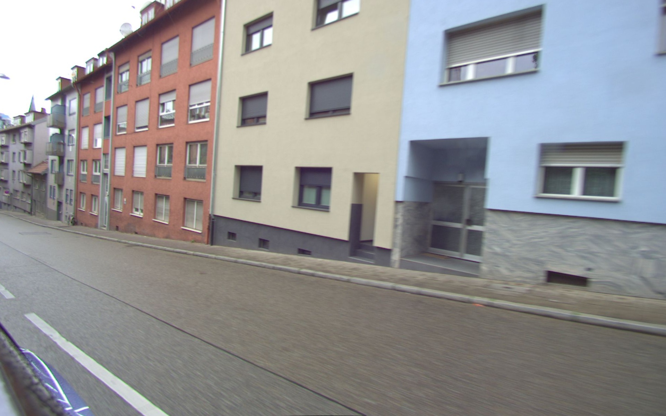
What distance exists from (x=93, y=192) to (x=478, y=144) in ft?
95.3

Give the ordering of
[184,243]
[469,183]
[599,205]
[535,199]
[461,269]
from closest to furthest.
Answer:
[599,205] < [535,199] < [461,269] < [469,183] < [184,243]

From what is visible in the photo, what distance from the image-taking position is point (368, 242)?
11.0 metres

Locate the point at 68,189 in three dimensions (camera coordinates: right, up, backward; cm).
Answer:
(-2468, 162, -3291)

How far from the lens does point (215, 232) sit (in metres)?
15.1

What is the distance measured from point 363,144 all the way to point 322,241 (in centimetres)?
323

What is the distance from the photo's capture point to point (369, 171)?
9.61 meters

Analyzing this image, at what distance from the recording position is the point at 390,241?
9140 mm

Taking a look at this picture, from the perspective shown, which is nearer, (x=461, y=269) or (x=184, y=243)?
(x=461, y=269)

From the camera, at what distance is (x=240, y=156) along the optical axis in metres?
13.8

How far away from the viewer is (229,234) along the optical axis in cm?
1461

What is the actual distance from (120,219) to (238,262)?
1666cm

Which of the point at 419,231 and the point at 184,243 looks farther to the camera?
the point at 184,243

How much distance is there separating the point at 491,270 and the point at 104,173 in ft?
89.0

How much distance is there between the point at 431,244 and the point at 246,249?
23.4 feet

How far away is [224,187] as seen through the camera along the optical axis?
1456 centimetres

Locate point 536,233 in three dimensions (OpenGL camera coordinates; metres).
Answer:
(4.21, -0.53, -6.99)

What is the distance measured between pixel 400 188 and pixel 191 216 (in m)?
11.9

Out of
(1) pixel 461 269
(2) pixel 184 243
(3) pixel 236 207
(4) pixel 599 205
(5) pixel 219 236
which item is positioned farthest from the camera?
(2) pixel 184 243

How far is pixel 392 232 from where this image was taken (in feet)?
29.9

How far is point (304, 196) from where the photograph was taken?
12.1 meters

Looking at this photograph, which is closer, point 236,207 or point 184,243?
point 236,207

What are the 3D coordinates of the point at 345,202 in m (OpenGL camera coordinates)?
(0.52, 0.13, -10.16)
